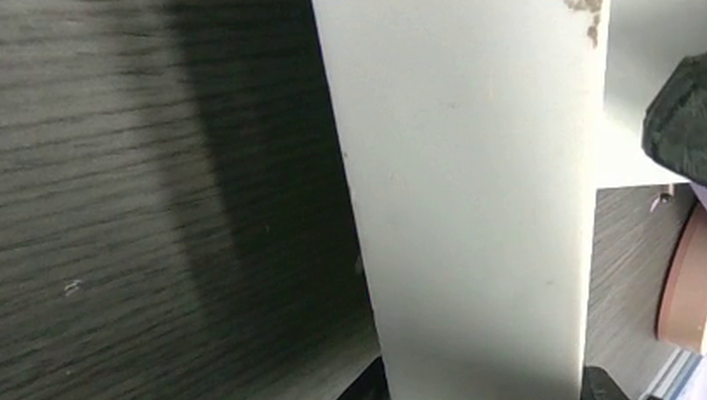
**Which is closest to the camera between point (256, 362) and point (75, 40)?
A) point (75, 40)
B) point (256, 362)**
A

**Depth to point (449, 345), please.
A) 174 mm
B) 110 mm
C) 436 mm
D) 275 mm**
B

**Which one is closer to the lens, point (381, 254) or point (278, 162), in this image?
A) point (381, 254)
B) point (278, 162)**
A

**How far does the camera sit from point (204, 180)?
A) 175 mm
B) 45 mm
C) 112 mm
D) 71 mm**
C

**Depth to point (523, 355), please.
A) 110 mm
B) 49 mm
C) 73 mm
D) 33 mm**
A

